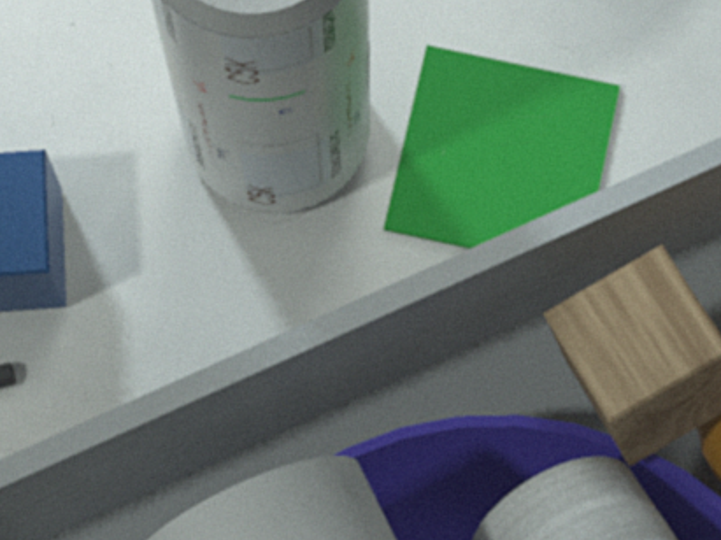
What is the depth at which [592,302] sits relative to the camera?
1.752ft

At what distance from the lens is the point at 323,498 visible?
499 mm

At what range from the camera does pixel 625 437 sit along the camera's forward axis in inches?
20.97

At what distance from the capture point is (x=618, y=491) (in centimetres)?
53.8

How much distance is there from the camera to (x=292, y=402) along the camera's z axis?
1.885ft

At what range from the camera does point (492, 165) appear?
623mm
